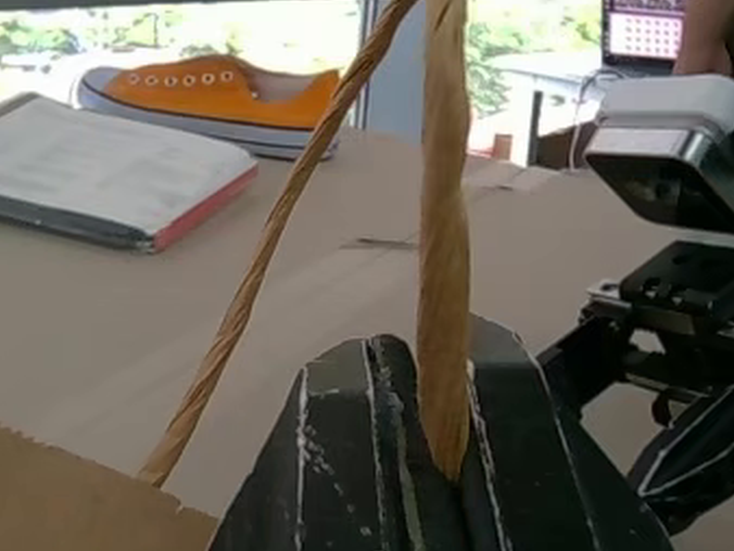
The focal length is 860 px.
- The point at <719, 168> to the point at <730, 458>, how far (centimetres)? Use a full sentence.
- The vector from the point at <719, 168> to the point at <730, 458> has a length of 7.8 cm.
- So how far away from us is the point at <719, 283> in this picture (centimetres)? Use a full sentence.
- The distance between the lens and the point at <719, 283> is 25.9 cm.
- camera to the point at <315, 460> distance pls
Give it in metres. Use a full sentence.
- The distance between the lens and the point at <315, 460> is 0.065 m.
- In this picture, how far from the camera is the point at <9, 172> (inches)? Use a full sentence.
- Relative to the camera, the point at <9, 172> sits at a depth of 22.7 in.
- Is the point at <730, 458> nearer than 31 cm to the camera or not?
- yes
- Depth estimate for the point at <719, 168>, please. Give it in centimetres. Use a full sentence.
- The camera sees the point at <719, 168> at a depth of 24.0 cm.
